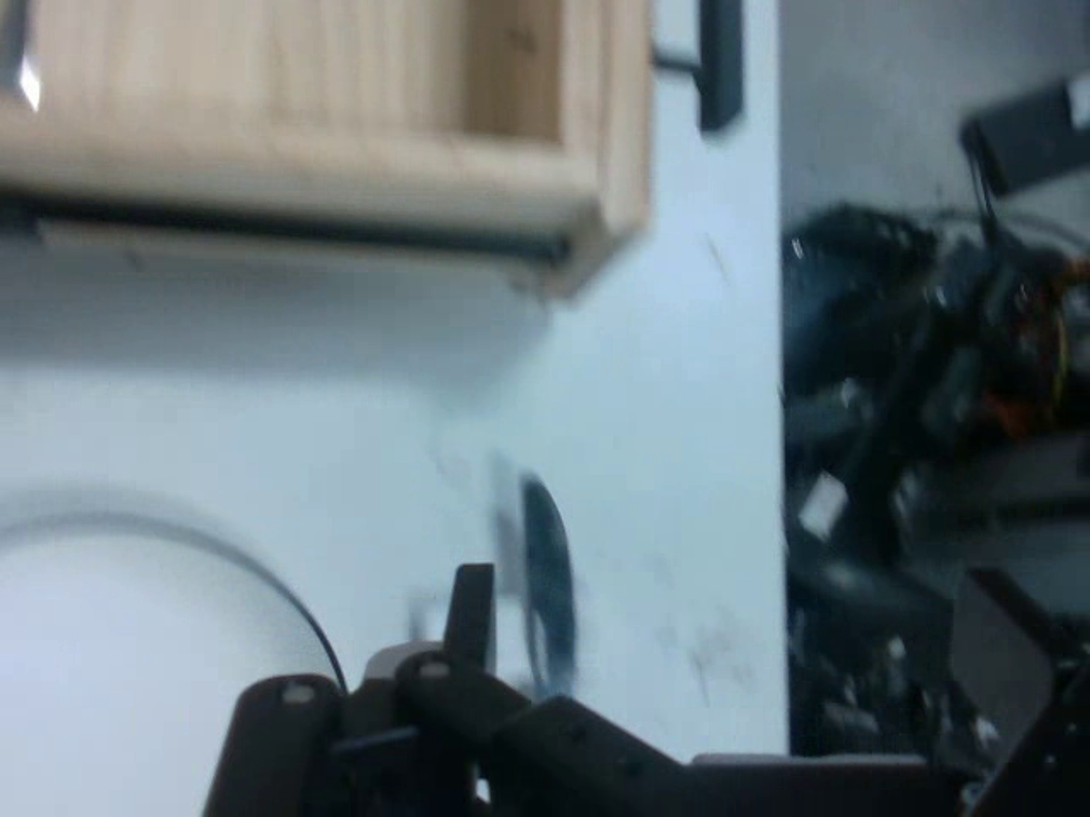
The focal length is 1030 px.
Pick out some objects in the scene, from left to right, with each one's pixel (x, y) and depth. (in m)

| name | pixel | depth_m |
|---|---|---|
| white plate | [126, 656] | 0.374 |
| wooden drawer | [516, 130] | 0.408 |

